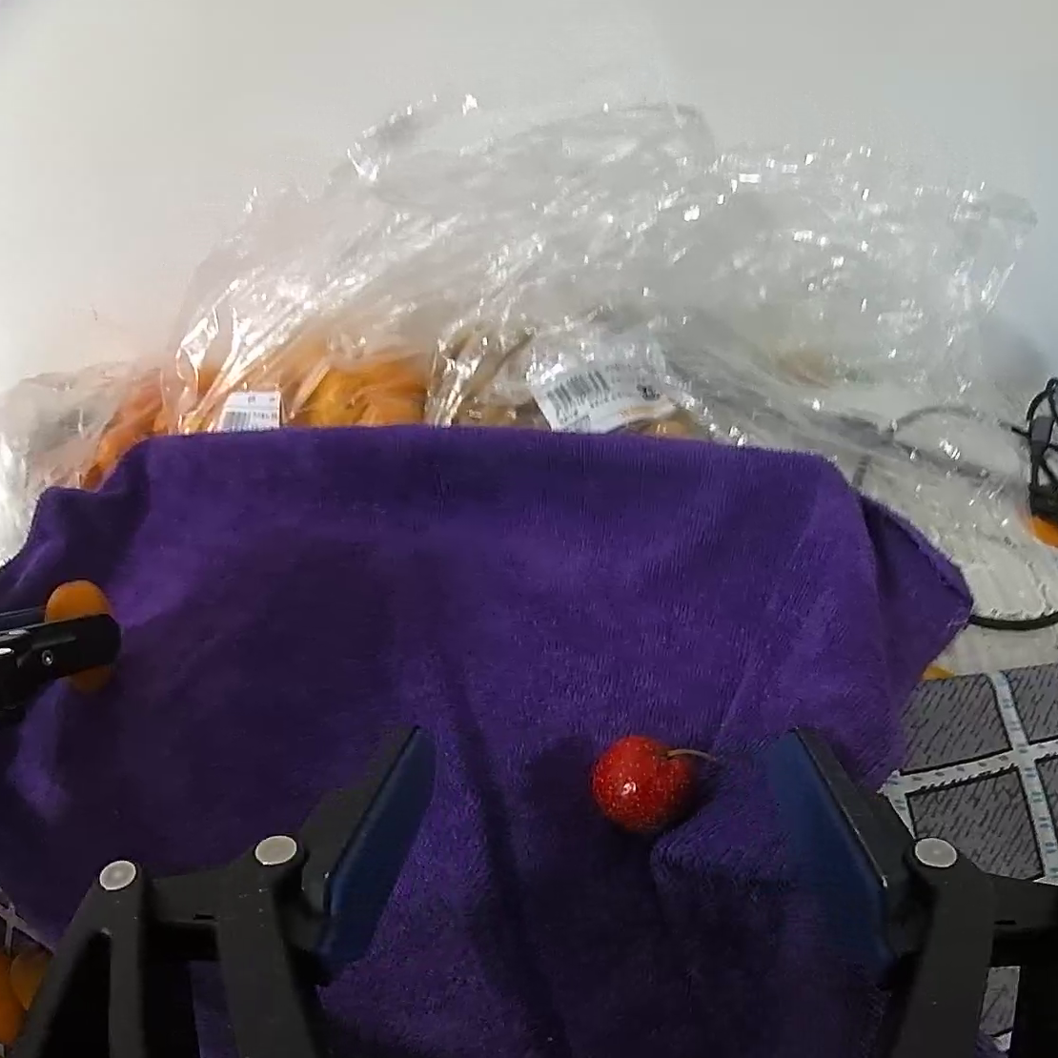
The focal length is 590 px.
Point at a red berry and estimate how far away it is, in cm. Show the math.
Position in the image: (643, 786)
Edge pixels: (595, 763), (689, 807)
Apparent span = √((689 - 595)² + (807 - 763)²) = 104 px
Actual span ≈ 2.3 cm
Distance = focal length × actual span / apparent span = 590 × 2.3 / 104 = 13.0 cm
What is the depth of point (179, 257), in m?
0.279
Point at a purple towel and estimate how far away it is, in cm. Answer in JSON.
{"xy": [570, 992], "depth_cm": 10.6}
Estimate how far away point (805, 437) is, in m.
0.221
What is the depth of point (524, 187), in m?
0.238
